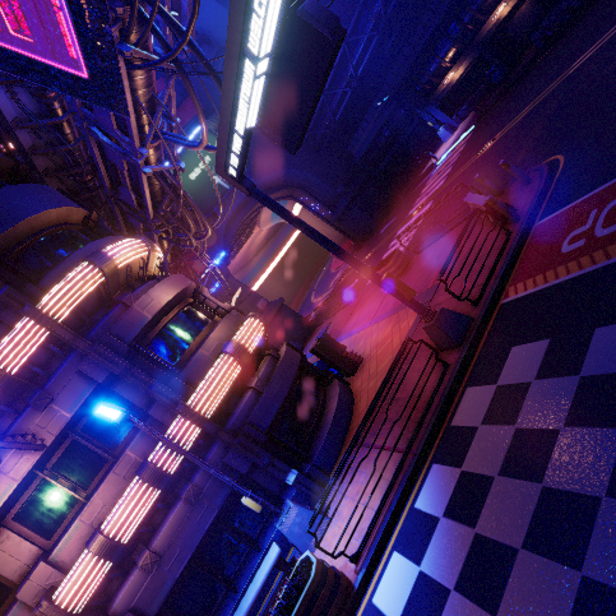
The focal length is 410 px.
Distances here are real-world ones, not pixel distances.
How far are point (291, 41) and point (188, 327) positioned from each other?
9.47 meters

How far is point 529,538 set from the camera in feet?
17.6

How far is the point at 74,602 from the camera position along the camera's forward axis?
29.4 ft

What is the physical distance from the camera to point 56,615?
8.79m

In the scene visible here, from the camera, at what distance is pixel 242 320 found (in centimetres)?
1443

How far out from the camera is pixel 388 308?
1796 cm

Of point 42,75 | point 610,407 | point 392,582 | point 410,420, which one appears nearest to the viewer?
point 610,407

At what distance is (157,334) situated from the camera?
12.7 m

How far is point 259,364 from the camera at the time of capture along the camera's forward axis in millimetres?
13612

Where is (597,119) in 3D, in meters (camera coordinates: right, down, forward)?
(7.94, -5.15, 11.62)

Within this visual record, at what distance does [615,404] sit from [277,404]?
866 cm

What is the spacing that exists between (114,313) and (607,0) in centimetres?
2331

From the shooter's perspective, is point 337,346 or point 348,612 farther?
point 337,346

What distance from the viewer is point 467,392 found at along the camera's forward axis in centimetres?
883

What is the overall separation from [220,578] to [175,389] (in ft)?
17.5

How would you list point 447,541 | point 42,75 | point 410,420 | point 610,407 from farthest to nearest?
1. point 42,75
2. point 410,420
3. point 447,541
4. point 610,407

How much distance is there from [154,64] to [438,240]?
1236 cm

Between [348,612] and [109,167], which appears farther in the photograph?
[109,167]

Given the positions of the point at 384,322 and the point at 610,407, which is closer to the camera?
the point at 610,407

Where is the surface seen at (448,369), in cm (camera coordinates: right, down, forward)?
(334, 149, 978)

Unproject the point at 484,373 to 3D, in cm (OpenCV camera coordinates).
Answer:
(373, 141, 873)

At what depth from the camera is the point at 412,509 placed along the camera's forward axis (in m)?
7.94

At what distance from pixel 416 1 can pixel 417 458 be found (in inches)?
1224
